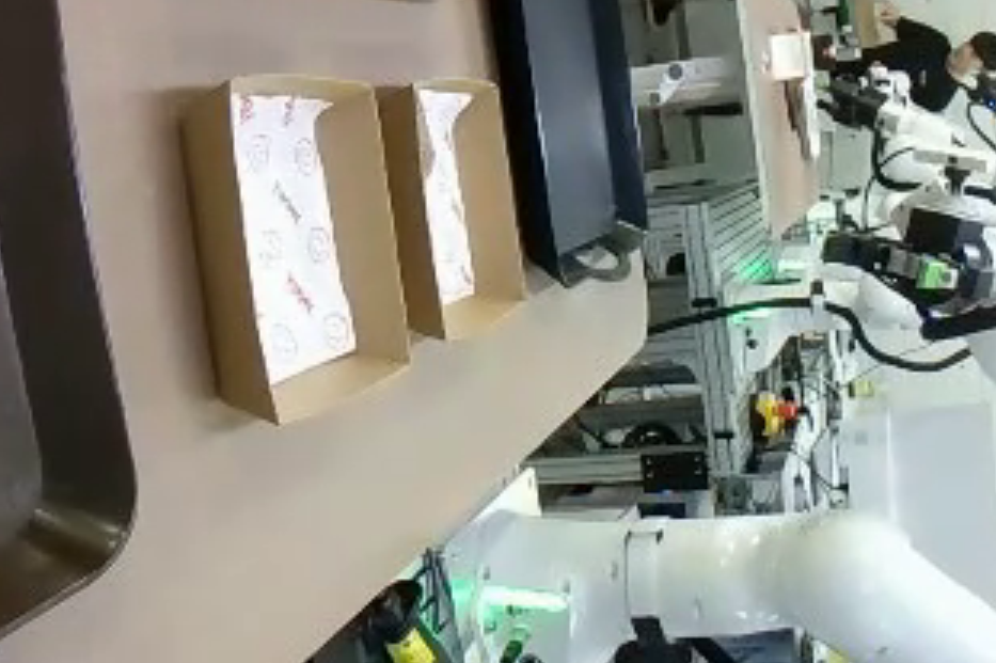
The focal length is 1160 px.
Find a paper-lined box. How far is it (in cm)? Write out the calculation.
Location: (293, 209)
Edge pixels: (275, 77), (318, 411)
Apparent size = sqrt((318 - 275)^2 + (411 - 77)^2) = 337 px
Real size: about 15.7 cm
Depth = focal length * real size / apparent size = 1160 * 15.7 / 337 = 54.0 cm
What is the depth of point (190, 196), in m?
0.463
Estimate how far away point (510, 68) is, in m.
0.813
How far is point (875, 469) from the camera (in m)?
2.762
